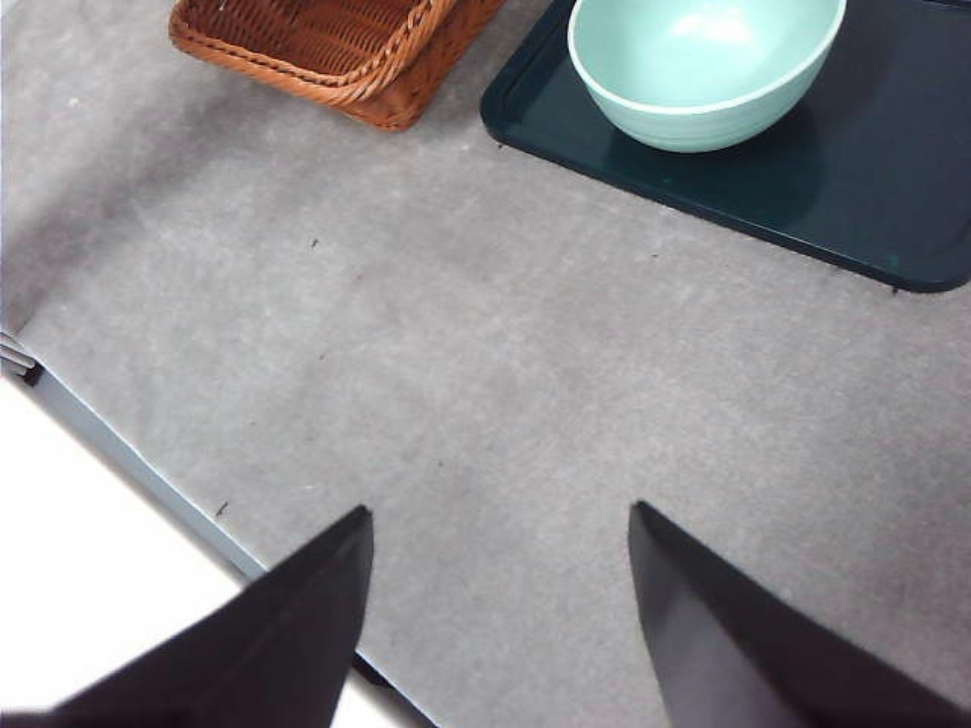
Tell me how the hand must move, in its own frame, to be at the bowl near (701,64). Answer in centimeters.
right 10.8 centimeters, then up 8.7 centimeters, then forward 29.2 centimeters
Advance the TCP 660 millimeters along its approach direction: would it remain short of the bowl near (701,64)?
no
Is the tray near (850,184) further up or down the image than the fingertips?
up
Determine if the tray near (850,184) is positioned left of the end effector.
no
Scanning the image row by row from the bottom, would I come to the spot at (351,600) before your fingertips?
yes
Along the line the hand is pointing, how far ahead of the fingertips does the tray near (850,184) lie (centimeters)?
21.9 centimeters
